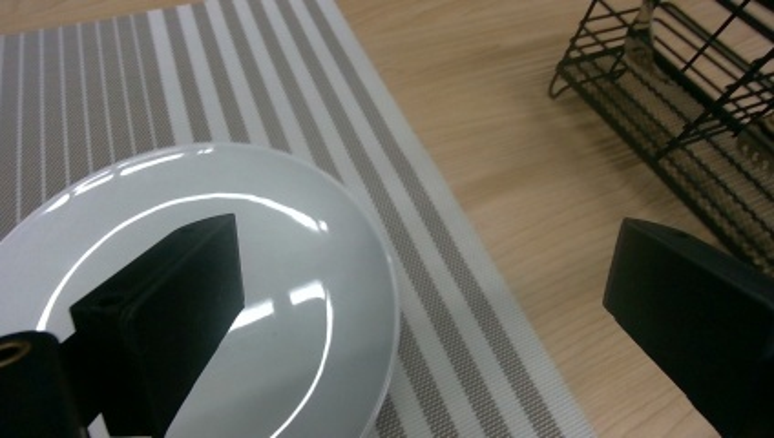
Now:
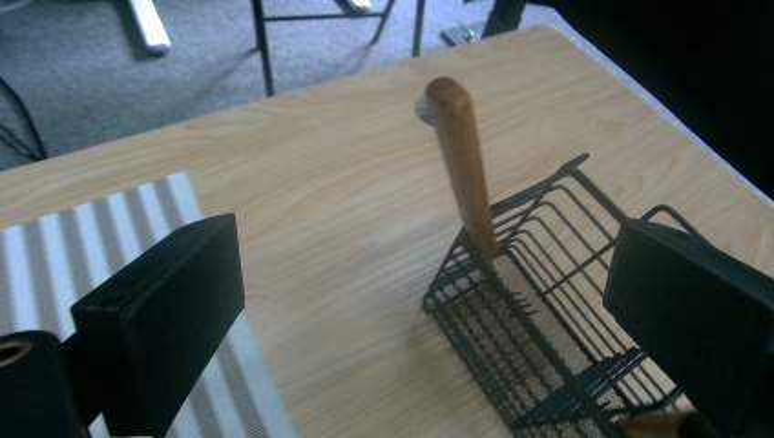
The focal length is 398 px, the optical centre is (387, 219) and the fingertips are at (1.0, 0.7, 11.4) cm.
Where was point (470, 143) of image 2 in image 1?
out of view
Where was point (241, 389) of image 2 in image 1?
[381, 127]
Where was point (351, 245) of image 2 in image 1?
[478, 44]
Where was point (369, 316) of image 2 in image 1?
[498, 94]
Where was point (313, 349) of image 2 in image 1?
[445, 111]
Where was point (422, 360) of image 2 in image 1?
[550, 131]
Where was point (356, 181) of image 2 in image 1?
[480, 1]
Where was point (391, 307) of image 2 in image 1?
[518, 91]
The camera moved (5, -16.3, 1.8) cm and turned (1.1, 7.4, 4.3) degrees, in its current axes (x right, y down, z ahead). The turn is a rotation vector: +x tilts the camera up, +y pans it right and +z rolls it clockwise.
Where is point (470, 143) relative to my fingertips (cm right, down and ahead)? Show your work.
In image 1: out of view, so can't triangulate
Depth by eye ≈ 13.2 cm
Right of the camera = (x − centre x) × depth ÷ focal length = (470 − 387) × 13.2 ÷ 398 = 2.8 cm
Down from the camera = (y − centre y) × depth ÷ focal length = (143 − 219) × 13.2 ÷ 398 = -2.5 cm
From the fingertips = (right, down, depth) − fingertips = (2.8, -2.5, 13.2) − (1.0, 0.7, 11.4) = (1.8, -3.2, 1.8) cm
Between the fingers? no
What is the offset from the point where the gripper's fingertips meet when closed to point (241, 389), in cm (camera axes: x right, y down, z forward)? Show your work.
In image 1: (381, 127)
Lens distortion: small
Without the rotation = (381, 127) rotated by (-1.1, -7.4, -4.3) degrees = (323, 137)
Shift in y = 137 − 389 = -252 px
Pixels from centre = 137 − 219 = -82 px
Depth = (focal length × move down − pixels from centre × move ahead) ÷ shift = (398 × (-16.3) − (-82) × 1.8) ÷ (-252) = (-6487.4 − (-147.6)) ÷ (-252) = -6339.8 ÷ (-252) = 25.2 cm
Right of the camera = (x − centre x) × depth ÷ focal length = (241 − 387) × 25.2 ÷ 398 = -9.2 cm
Down from the camera = (y − centre y) × depth ÷ focal length = (389 − 219) × 25.2 ÷ 398 = 10.8 cm
From the fingertips = (right, down, depth) − fingertips = (-9.2, 10.8, 25.2) − (1.0, 0.7, 11.4) = (-10.2, 10.1, 13.8) cm
Between the fingers? no
